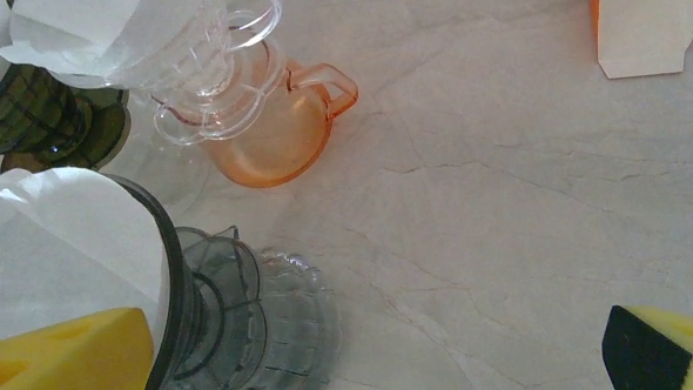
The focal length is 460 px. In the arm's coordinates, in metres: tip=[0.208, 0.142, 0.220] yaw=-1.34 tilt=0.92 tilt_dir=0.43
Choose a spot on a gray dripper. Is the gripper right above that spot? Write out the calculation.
Gray dripper: at (206, 343)
Going straight down, the gripper lands at: (464, 355)
Gap right in the image ≈ -0.100 m
Gap up in the image ≈ 0.003 m
Image right, in the arm's axes = (cos(yaw), sin(yaw)) = (cos(-1.34), sin(-1.34)) = (0.229, -0.973)
Image up, in the arm's axes = (-sin(yaw), cos(yaw)) = (0.973, 0.229)
Move = gap right × image right + gap up × image up = -0.100 × (0.229, -0.973) + 0.003 × (0.973, 0.229) = (-0.020, 0.098) m
Goal = tip + move = (0.208, 0.142) + (-0.020, 0.098) = (0.188, 0.240) m
Length of the move = √((-0.020)² + 0.098²) = 0.100 m
Lined up (within 0.02 m)? 0.100 ≥ 0.02, so no
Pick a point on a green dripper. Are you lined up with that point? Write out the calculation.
Green dripper: at (47, 114)
Going straight down, the gripper lands at: (464, 355)
Gap right in the image ≈ -0.225 m
Gap up in the image ≈ 0.132 m
Image right, in the arm's axes = (cos(yaw), sin(yaw)) = (cos(-1.34), sin(-1.34)) = (0.229, -0.973)
Image up, in the arm's axes = (-sin(yaw), cos(yaw)) = (0.973, 0.229)
Move = gap right × image right + gap up × image up = -0.225 × (0.229, -0.973) + 0.132 × (0.973, 0.229) = (0.077, 0.249) m
Goal = tip + move = (0.208, 0.142) + (0.077, 0.249) = (0.285, 0.391) m
Length of the move = √(0.077² + 0.249²) = 0.261 m
Lined up (within 0.02 m)? 0.261 ≥ 0.02, so no
